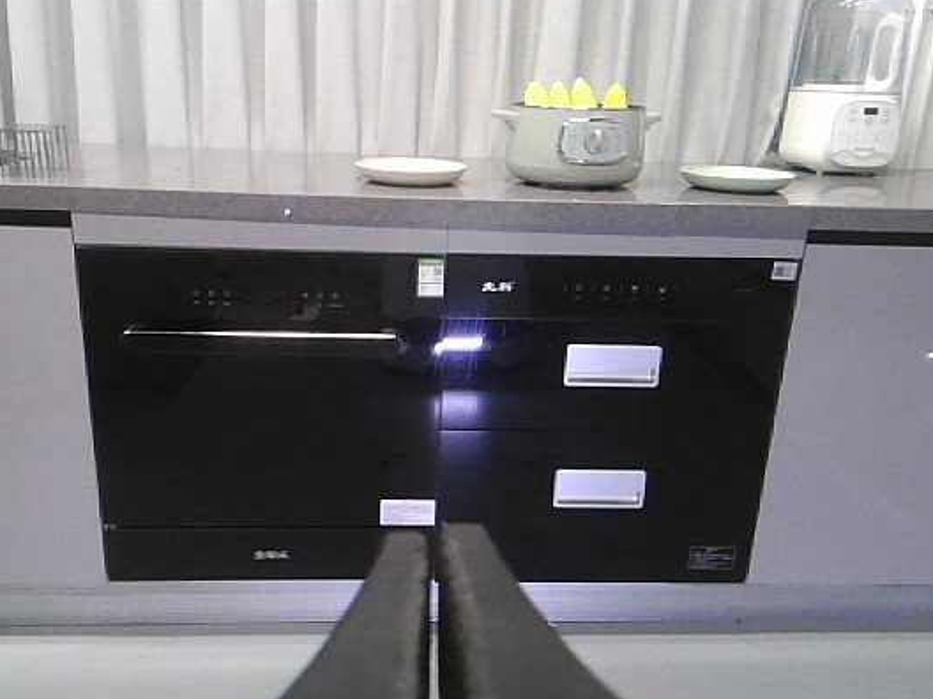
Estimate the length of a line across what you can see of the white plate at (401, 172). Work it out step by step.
Physical size ≈ 17.9 cm
Edge pixels: (357, 172), (463, 172)
Apparent size = 463 − 357 = 106 px
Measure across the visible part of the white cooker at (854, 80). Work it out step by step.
Physical size ≈ 22.9 cm
Edge pixels: (793, 73), (903, 86)
Apparent size = √((903 − 793)² + (86 − 73)²) = 111 px
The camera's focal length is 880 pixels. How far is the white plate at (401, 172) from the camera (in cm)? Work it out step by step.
Distance = focal length × physical size / apparent size = 880 × 17.9 / 106 = 148.6 cm
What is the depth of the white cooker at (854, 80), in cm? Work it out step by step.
Distance = focal length × physical size / apparent size = 880 × 22.9 / 111 = 181.5 cm
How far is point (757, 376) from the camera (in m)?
1.51
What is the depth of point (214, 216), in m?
1.36
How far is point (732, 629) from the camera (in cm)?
167.9
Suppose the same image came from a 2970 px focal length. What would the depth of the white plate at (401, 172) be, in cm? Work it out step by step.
Distance = focal length × physical size / apparent size = 2970 × 17.9 / 106 = 501.5 cm
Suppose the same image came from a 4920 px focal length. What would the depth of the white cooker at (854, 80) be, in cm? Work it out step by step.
Distance = focal length × physical size / apparent size = 4920 × 22.9 / 111 = 1015.0 cm
